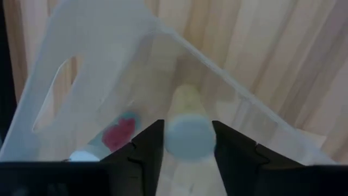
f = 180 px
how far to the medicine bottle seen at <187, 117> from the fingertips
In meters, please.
0.024m.
